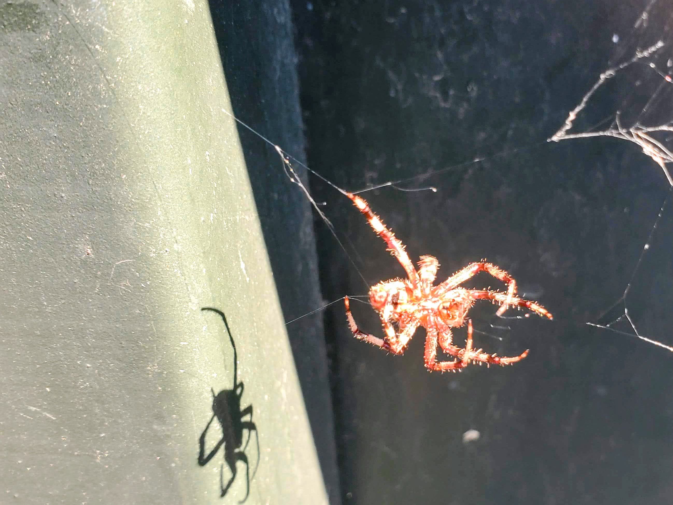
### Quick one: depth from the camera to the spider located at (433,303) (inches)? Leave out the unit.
2.5

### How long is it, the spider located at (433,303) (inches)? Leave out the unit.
1.2

